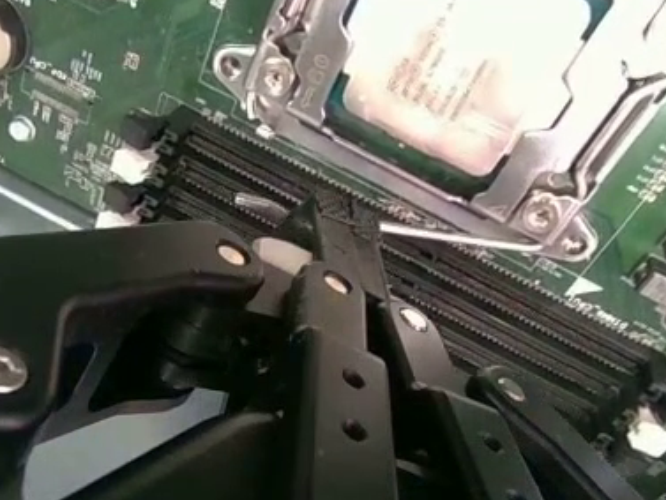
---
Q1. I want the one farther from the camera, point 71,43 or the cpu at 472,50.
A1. point 71,43

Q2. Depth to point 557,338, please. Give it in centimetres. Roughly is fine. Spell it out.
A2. nineteen centimetres

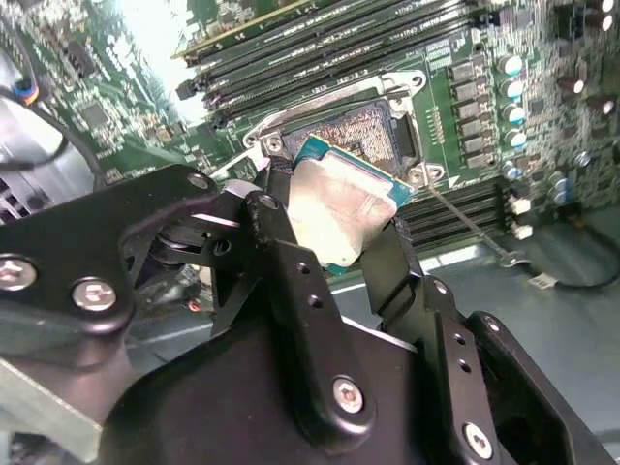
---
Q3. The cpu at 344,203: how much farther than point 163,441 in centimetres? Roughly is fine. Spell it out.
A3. nine centimetres

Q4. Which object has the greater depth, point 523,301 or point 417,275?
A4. point 523,301

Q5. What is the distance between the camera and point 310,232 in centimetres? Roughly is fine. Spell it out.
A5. fifteen centimetres

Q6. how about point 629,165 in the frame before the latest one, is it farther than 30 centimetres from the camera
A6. nope

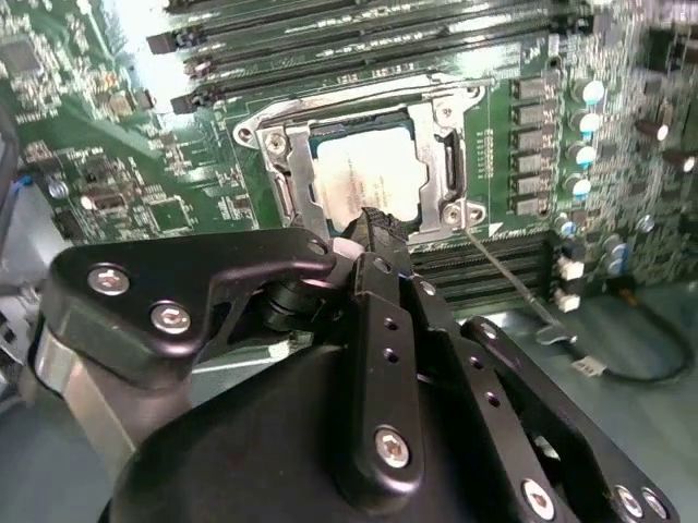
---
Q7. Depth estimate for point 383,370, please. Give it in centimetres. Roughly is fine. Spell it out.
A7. eight centimetres

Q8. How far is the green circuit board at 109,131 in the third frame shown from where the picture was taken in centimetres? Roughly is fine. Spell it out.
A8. eighteen centimetres

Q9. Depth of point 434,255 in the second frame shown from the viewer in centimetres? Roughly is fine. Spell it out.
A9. twenty-six centimetres

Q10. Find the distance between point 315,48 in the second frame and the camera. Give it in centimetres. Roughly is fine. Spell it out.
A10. nineteen centimetres

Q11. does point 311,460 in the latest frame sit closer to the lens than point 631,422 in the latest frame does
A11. yep

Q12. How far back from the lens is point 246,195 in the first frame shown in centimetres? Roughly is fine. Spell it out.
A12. nineteen centimetres

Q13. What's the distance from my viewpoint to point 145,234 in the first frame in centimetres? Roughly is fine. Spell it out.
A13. ten centimetres

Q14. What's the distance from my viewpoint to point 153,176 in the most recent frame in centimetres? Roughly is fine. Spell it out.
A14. nineteen centimetres

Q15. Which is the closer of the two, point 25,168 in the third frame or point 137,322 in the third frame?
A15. point 137,322 in the third frame

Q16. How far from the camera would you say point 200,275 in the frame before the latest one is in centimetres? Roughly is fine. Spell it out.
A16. twenty-seven centimetres

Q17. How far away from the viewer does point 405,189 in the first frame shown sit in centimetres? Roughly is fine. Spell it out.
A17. eighteen centimetres

